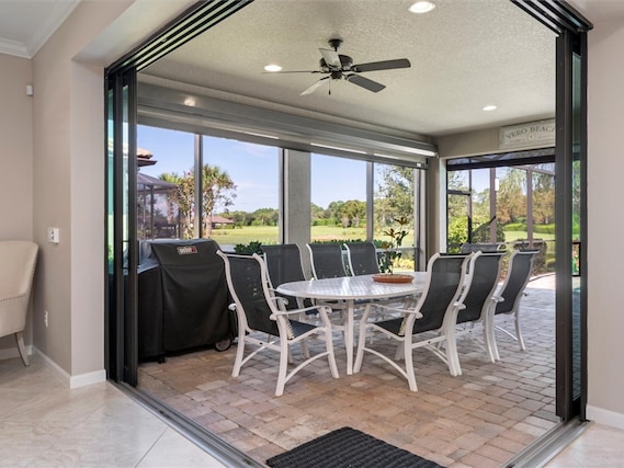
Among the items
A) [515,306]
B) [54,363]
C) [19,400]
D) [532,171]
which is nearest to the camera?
[19,400]

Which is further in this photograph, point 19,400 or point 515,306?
point 515,306

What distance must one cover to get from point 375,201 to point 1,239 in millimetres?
5320

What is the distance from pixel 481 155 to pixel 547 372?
185 inches

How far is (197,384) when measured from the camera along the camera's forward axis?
131 inches

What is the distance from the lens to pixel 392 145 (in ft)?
23.5

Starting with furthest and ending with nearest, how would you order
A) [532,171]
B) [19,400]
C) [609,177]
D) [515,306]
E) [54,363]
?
[532,171] > [515,306] > [54,363] > [19,400] > [609,177]

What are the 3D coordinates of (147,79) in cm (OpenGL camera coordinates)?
(-164, 155, -467)

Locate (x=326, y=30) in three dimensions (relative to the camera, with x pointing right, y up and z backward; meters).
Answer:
(0.11, 1.59, -3.62)

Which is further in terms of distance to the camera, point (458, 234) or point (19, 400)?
point (458, 234)

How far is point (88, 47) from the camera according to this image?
2.91 m

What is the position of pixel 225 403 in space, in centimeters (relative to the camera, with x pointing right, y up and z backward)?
(-55, -107, -294)

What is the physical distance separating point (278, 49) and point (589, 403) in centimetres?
343

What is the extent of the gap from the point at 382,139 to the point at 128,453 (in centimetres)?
572

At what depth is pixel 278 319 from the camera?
319 centimetres

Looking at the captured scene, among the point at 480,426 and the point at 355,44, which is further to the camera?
the point at 355,44

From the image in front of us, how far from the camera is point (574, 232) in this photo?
2.57 metres

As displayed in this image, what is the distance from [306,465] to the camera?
2135 mm

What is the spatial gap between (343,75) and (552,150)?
4.39 metres

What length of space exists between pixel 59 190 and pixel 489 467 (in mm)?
3217

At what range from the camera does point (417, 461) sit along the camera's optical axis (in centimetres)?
216

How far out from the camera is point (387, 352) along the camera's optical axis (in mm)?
4202

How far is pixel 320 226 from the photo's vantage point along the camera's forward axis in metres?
6.79
